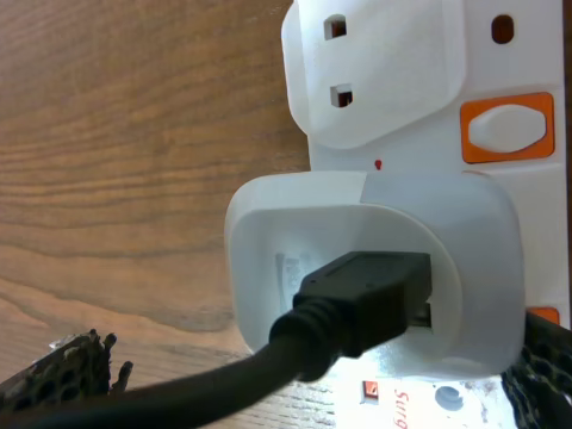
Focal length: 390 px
| camera-to-spot at (472, 302) distance | 71 mm. |
| the spot at (230, 169) or the spot at (257, 227) farther away | The spot at (230, 169). |
| spatial distance the spot at (230, 169) to the spot at (193, 228) | 34 mm. |
| the spot at (209, 142) rearward offset from the spot at (468, 386) | 56 mm. |
| d(the spot at (472, 302), the spot at (209, 142)) | 121 mm. |
